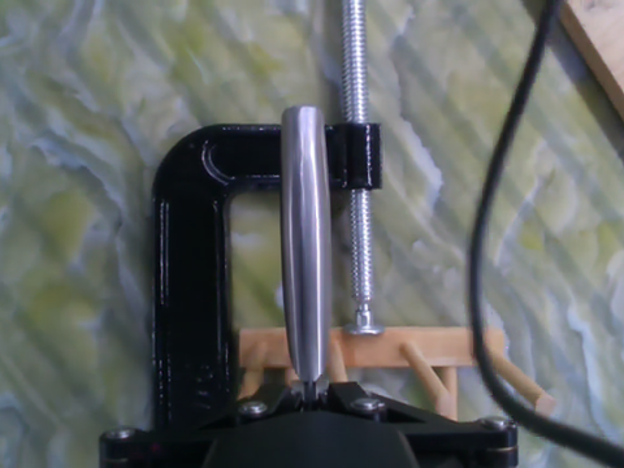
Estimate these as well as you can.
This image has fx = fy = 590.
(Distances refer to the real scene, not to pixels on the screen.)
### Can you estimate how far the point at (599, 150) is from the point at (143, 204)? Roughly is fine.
About 28 centimeters apart.

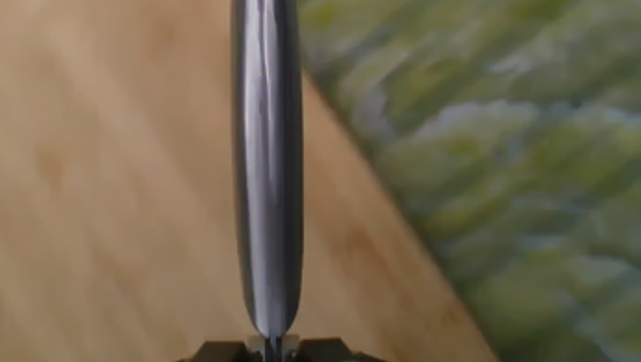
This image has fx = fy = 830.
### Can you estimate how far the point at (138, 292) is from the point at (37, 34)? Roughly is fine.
About 14 centimeters apart.

